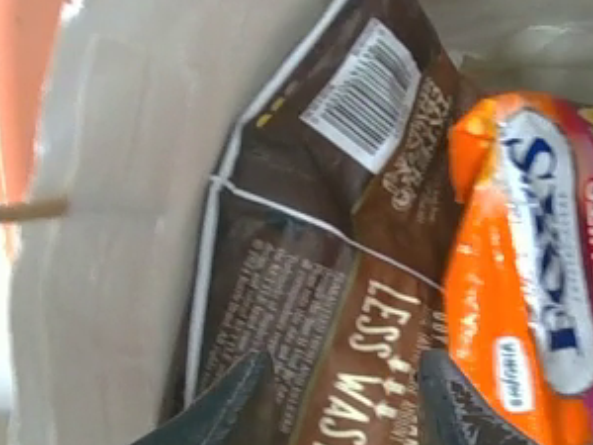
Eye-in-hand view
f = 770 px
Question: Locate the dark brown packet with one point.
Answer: (x=321, y=295)

